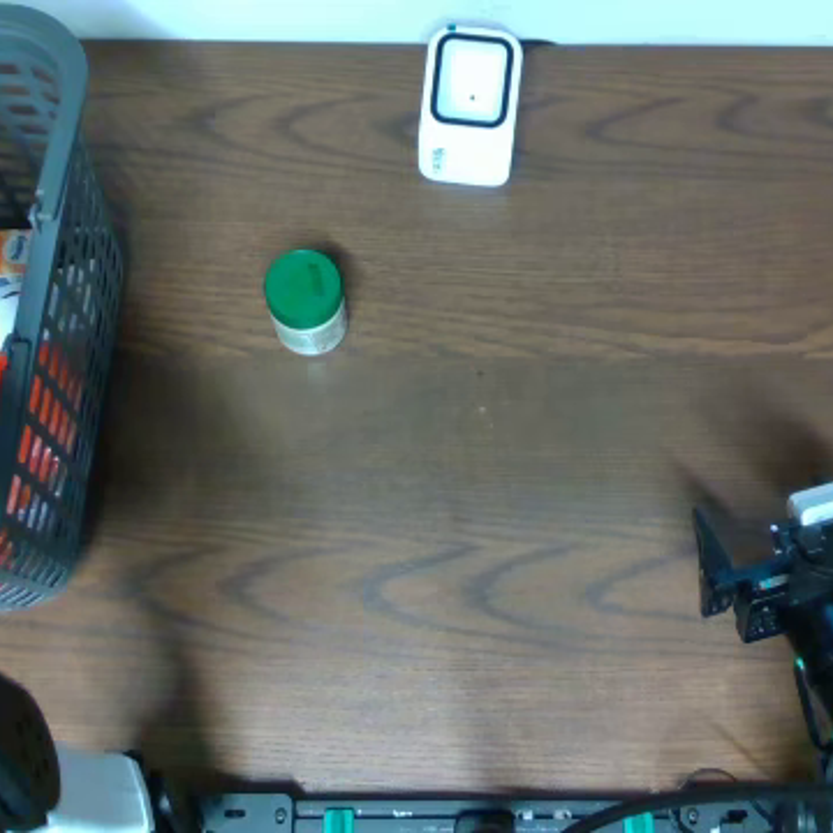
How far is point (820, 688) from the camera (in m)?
0.709
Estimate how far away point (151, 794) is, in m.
0.700
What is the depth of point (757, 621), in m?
0.757
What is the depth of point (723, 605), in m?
0.771
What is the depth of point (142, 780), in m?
0.692
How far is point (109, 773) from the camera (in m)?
0.656
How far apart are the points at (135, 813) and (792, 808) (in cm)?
43.5
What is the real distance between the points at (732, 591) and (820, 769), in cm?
13.2
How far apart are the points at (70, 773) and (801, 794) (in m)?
0.473
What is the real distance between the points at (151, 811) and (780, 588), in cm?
44.8
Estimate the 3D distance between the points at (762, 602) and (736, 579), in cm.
2.3
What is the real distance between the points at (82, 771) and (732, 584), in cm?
44.6
